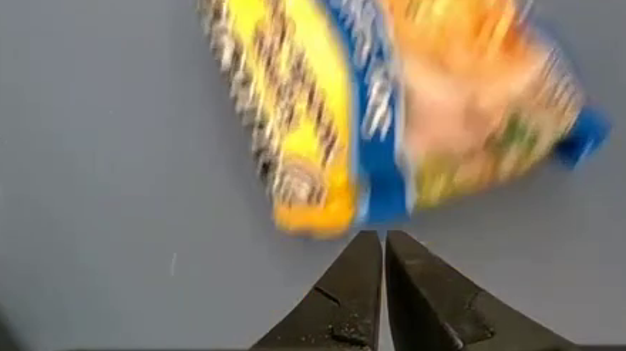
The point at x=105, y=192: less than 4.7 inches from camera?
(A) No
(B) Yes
A
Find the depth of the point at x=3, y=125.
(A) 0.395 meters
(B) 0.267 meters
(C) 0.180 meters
B
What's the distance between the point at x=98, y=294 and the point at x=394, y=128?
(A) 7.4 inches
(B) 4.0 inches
A
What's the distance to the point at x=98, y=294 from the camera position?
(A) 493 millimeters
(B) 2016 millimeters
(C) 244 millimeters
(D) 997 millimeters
C
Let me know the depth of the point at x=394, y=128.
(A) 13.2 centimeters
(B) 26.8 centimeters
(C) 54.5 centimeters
A
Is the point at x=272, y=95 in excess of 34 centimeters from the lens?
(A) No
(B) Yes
A
